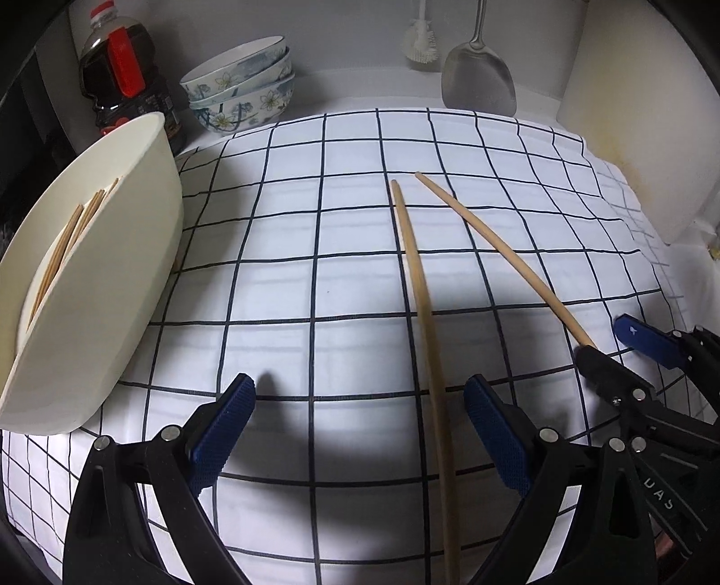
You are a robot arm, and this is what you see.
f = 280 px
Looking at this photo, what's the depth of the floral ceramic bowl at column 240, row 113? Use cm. 19.8
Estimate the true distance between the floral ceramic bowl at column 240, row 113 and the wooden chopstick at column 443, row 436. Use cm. 29.1
